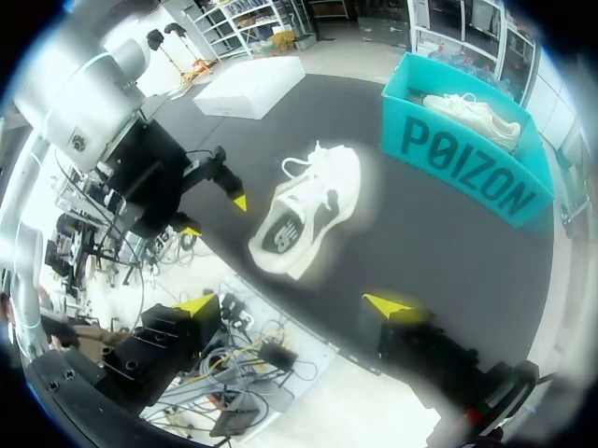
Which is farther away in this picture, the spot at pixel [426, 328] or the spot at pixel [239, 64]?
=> The spot at pixel [239, 64].
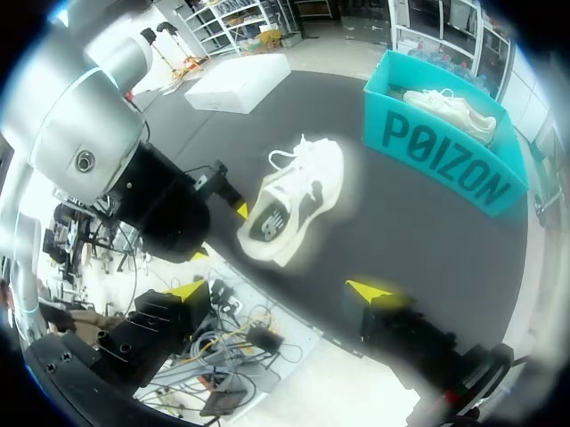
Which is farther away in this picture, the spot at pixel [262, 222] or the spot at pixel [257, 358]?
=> The spot at pixel [257, 358].
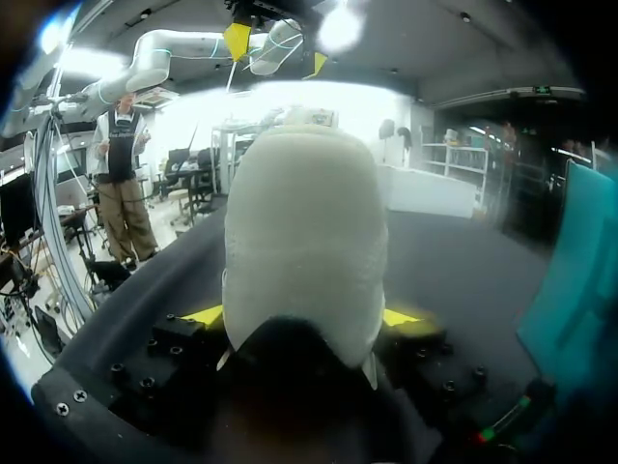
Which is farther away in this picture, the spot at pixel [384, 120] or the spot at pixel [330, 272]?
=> The spot at pixel [384, 120].
